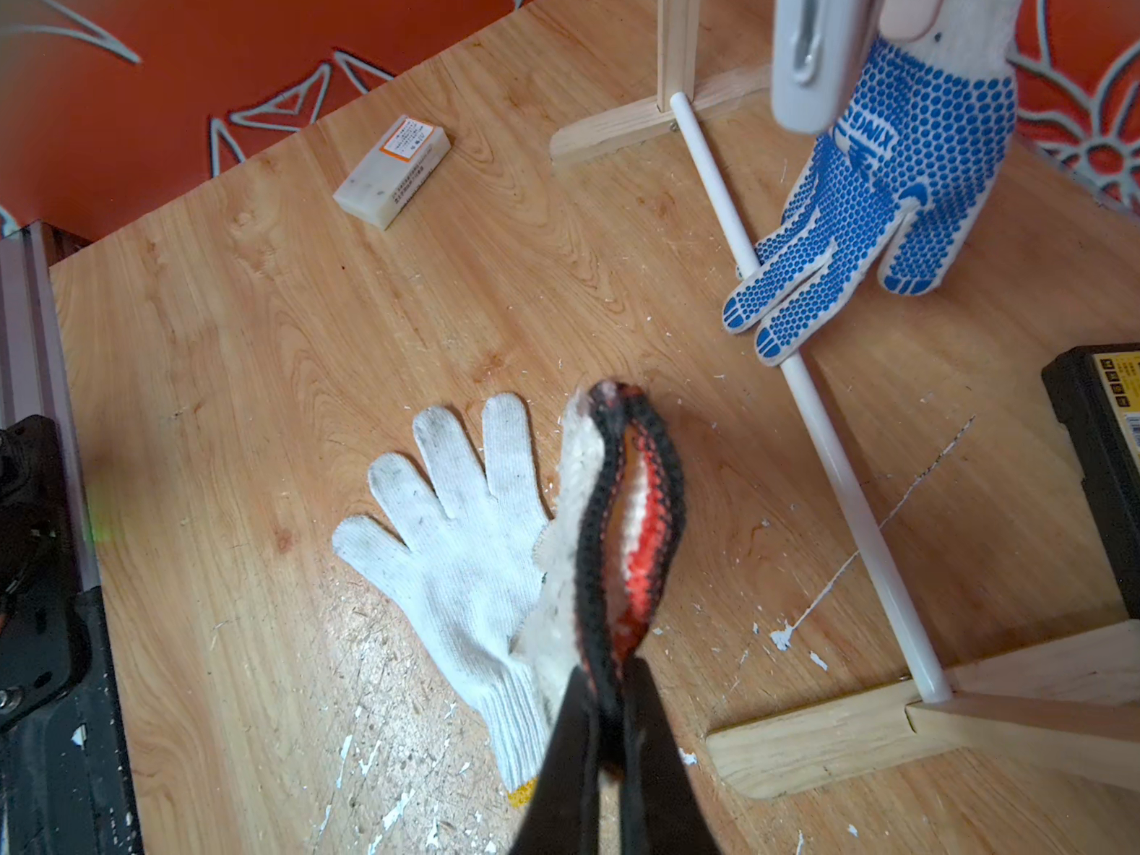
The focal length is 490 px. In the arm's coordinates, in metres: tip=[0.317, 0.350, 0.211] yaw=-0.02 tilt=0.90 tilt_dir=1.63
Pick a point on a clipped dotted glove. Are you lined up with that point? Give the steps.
Clipped dotted glove: pixel (901, 170)
Going straight down, the gripper lands at: (645, 665)
Gap right in the image ≈ 0.122 m
Gap up in the image ≈ 0.190 m
Image right, in the arm's axes = (cos(yaw), sin(yaw)) = (cos(-0.02), sin(-0.02)) = (1.000, -0.020)
Image up, in the arm's axes = (-sin(yaw), cos(yaw)) = (0.020, 1.000)
Move = gap right · image right + gap up · image up = 0.122 · (1.000, -0.020) + 0.190 · (0.020, 1.000) = (0.126, 0.188) m
New position = tip + move = (0.317, 0.350) + (0.126, 0.188) = (0.443, 0.538) m
Distance to move = √(0.126² + 0.188²) = 0.226 m
Lined up (within 0.02 m)? 0.226 ≥ 0.02, so no
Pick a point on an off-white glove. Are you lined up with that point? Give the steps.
Off-white glove: pixel (459, 573)
Going straight down, the gripper lands at: (645, 665)
Gap right in the image ≈ -0.111 m
Gap up in the image ≈ 0.045 m
Image right, in the arm's axes = (cos(yaw), sin(yaw)) = (cos(-0.02), sin(-0.02)) = (1.000, -0.020)
Image up, in the arm's axes = (-sin(yaw), cos(yaw)) = (0.020, 1.000)
Move = gap right · image right + gap up · image up = -0.111 · (1.000, -0.020) + 0.045 · (0.020, 1.000) = (-0.110, 0.047) m
New position = tip + move = (0.317, 0.350) + (-0.110, 0.047) = (0.207, 0.397) m
Distance to move = √((-0.110)² + 0.047²) = 0.120 m
Lined up (within 0.02 m)? 0.120 ≥ 0.02, so no
